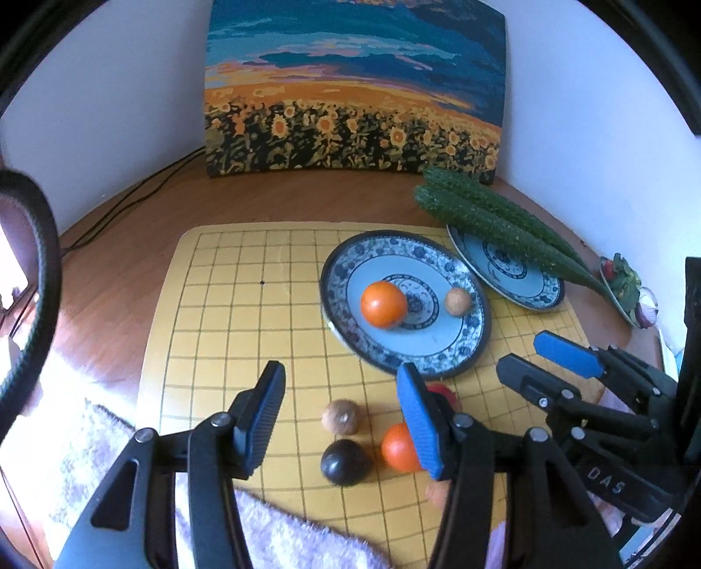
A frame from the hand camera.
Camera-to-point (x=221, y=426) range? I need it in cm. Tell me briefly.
The photo places point (x=221, y=426) at a depth of 7.2 cm.
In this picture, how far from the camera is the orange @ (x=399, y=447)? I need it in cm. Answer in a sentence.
The camera sees the orange @ (x=399, y=447) at a depth of 13.0 cm.
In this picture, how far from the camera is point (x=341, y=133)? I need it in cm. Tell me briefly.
Point (x=341, y=133) lies at roughly 32.5 cm from the camera.
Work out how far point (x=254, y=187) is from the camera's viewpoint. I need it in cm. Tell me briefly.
By my estimate, point (x=254, y=187) is 31.0 cm from the camera.
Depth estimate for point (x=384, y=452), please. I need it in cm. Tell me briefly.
From the lens, point (x=384, y=452) is about 13.4 cm away.
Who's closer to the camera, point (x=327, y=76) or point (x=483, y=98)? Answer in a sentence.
Between point (x=327, y=76) and point (x=483, y=98), the one that comes first in depth is point (x=327, y=76).
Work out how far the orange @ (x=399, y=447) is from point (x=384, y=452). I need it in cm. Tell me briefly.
From the orange @ (x=399, y=447) to point (x=384, y=452) it is 1.0 cm.
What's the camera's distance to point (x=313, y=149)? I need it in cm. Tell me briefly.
From the lens, point (x=313, y=149) is about 33.0 cm away.
